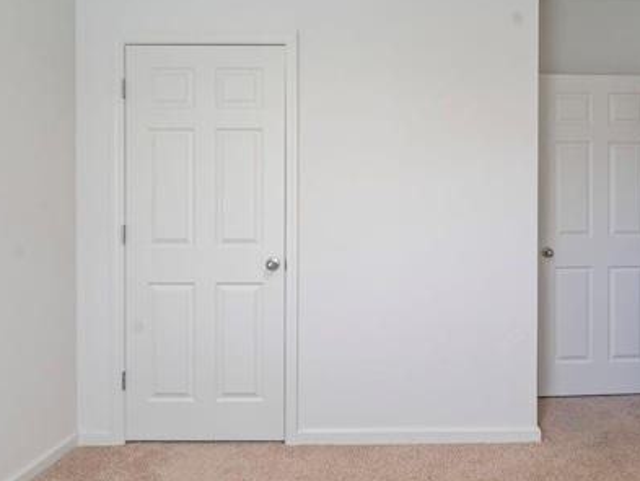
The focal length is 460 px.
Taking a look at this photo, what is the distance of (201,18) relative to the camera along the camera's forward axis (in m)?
2.53

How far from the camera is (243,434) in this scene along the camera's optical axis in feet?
8.44

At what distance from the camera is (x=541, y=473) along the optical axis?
2.01 metres

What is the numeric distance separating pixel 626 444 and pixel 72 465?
2.76m

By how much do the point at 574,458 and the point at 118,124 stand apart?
2854 mm

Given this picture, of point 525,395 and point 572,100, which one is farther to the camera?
point 572,100

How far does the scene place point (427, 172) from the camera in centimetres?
237

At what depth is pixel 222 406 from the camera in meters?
2.59

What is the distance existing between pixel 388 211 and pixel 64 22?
1.87 meters

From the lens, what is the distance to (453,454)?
226 cm

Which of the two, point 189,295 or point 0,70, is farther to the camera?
point 189,295

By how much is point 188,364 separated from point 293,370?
56 cm

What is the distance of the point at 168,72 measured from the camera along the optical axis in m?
2.58

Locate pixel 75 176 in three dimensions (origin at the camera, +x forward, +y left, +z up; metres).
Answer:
(2.65, 1.22, 0.33)

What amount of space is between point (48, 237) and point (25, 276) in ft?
0.73

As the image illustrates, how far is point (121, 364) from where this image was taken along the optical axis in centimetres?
266

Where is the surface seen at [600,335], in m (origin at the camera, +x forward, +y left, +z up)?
(2.82, -1.86, -0.63)

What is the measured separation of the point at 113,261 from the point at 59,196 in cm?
40

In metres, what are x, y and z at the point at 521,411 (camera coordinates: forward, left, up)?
(2.32, -1.07, -0.91)

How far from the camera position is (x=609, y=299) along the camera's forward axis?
280 cm
